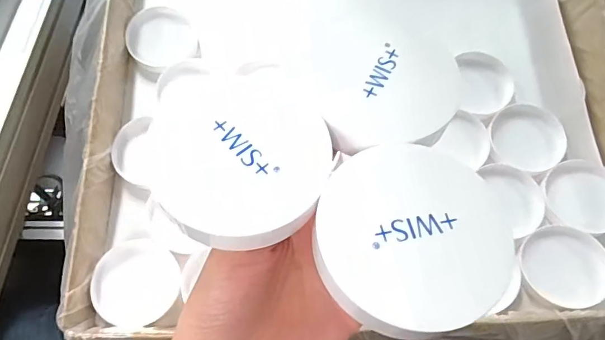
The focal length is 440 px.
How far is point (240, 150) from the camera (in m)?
0.177
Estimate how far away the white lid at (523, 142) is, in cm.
46.0
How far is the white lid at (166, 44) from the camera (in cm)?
50.5
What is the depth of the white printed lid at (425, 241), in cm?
17.1
